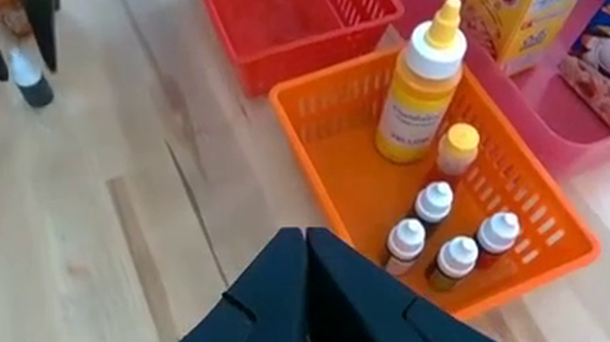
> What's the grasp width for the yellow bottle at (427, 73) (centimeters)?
3.2 centimeters
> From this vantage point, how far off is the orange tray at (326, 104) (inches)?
13.0 inches
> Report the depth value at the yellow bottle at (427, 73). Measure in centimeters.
27.3 centimeters
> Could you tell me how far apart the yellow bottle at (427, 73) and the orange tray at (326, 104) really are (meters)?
0.073 meters
